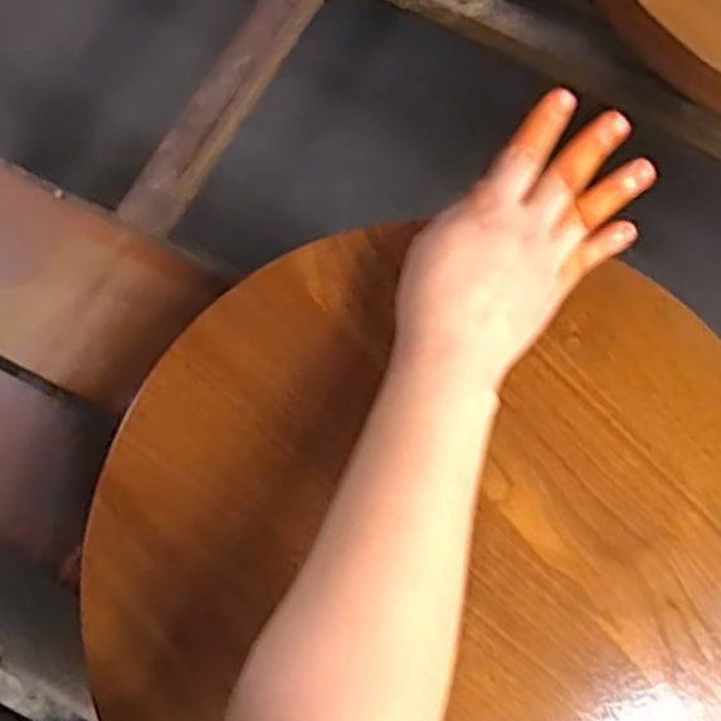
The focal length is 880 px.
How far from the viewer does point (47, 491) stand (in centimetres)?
61.3

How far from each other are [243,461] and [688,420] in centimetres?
26.1

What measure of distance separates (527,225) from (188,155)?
29.3cm

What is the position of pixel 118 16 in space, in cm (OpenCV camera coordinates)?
(-29.6, -42.3, 106.4)

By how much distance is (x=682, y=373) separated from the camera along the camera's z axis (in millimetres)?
527

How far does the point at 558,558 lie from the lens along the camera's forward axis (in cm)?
50.2

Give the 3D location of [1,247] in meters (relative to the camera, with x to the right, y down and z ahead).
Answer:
(-0.256, -0.082, 0.629)

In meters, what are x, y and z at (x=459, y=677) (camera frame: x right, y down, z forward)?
(0.054, 0.170, 0.485)

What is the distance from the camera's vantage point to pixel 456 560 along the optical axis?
407 mm

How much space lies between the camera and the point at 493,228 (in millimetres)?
481

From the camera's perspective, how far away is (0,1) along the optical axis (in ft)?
3.52

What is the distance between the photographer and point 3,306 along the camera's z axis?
2.019ft

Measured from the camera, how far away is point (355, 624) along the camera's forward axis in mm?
377

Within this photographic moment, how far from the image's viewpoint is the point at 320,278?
0.52 metres

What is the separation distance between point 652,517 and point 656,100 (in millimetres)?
368
